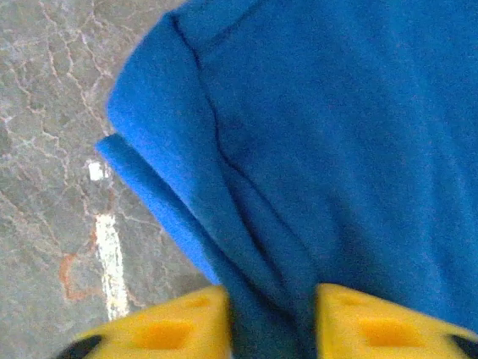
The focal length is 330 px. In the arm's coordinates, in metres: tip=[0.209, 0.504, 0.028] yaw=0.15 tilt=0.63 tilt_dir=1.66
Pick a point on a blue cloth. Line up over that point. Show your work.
Blue cloth: pixel (320, 127)
Where the gripper would land: (275, 299)
Gap right in the picture ≈ 0.014 m
Gap up in the picture ≈ 0.051 m
Picture right, in the arm's axes = (cos(yaw), sin(yaw)) = (cos(0.15), sin(0.15)) = (0.989, 0.149)
Picture up, in the arm's axes = (-sin(yaw), cos(yaw)) = (-0.149, 0.989)
Move = gap right · picture right + gap up · picture up = 0.014 · (0.989, 0.149) + 0.051 · (-0.149, 0.989) = (0.006, 0.053) m
New position = tip + move = (0.209, 0.504) + (0.006, 0.053) = (0.215, 0.557) m
Length of the move = √(0.006² + 0.053²) = 0.053 m
Already lined up (within 0.02 m)? 0.053 ≥ 0.02, so no
